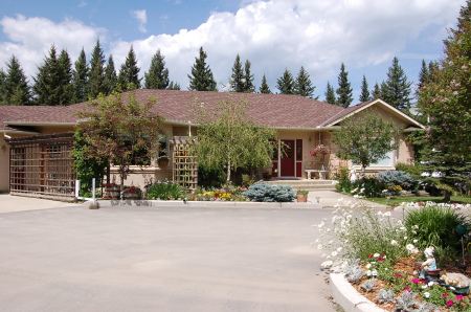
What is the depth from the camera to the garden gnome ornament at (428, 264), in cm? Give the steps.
Edges: (429, 246), (425, 278)
True size parallel to the image plane ≈ 38.7 cm
Apparent size = √((429 - 425)² + (278 - 246)²) = 32 px
Focal length ≈ 390 px
Distance from the camera = focal length · true size / apparent size = 390 · 38.7 / 32 = 471.7 cm
